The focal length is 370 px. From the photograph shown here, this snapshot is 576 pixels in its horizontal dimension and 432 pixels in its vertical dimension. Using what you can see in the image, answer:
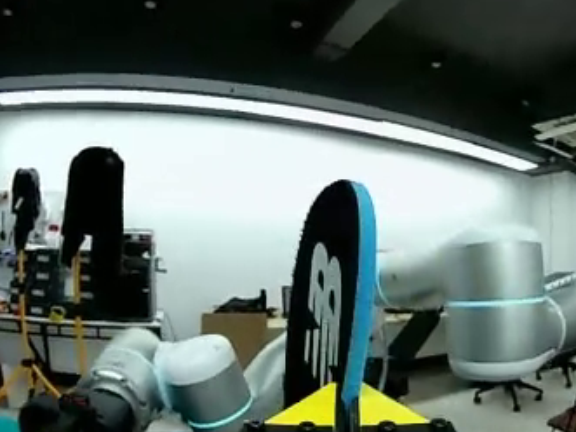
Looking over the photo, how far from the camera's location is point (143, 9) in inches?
107.61

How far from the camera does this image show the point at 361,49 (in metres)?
3.31

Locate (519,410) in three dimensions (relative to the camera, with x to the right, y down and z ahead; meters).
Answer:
(1.838, 1.586, 2.252)

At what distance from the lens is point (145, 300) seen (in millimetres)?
2555

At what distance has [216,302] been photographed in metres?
3.08

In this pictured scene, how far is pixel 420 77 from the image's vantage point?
137.67 inches

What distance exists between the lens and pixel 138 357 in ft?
1.37

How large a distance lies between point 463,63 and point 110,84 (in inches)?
129.11

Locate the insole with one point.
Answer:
(334, 286)

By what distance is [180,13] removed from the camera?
2.85 m

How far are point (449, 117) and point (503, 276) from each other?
373.6 cm

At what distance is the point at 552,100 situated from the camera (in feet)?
9.84

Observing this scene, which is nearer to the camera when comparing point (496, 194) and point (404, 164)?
point (404, 164)

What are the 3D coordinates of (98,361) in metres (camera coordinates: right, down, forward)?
(-0.238, 0.167, 0.381)

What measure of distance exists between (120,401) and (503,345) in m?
0.41

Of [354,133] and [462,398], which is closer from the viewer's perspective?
[462,398]

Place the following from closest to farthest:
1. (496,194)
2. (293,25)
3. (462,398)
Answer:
(462,398), (293,25), (496,194)

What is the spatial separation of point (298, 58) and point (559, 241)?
399.4 cm
